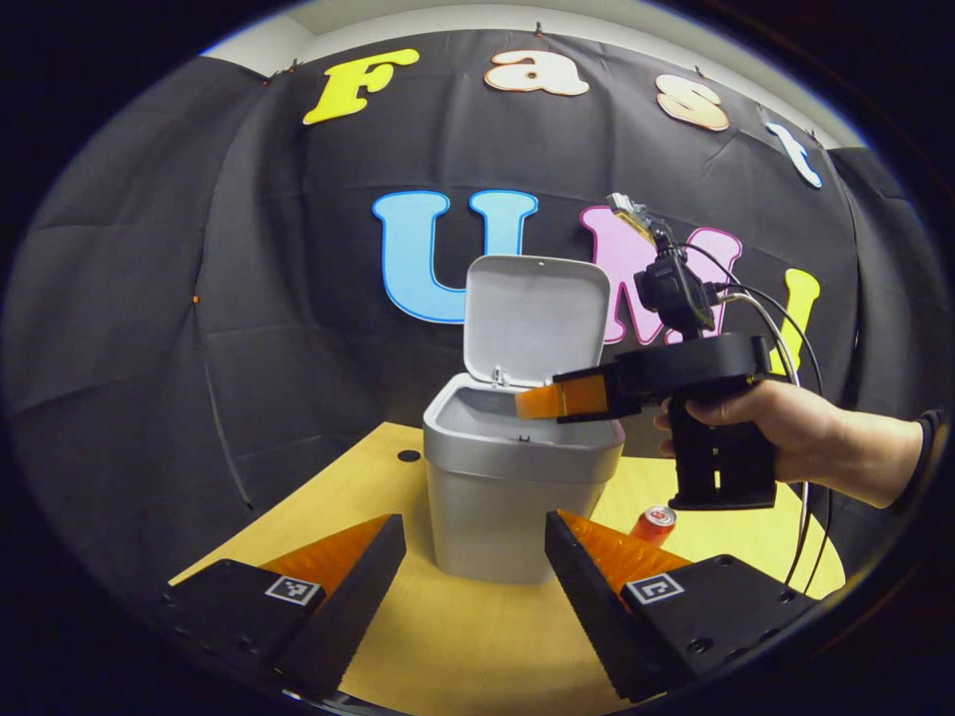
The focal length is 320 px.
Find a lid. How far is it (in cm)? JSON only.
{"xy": [534, 320], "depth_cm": 42.2}
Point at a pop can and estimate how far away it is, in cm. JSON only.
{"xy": [654, 522], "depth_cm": 36.0}
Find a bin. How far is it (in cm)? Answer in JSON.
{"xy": [515, 479], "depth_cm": 28.6}
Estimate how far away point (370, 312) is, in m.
0.662
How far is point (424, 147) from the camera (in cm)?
48.8
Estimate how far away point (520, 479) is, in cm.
28.4
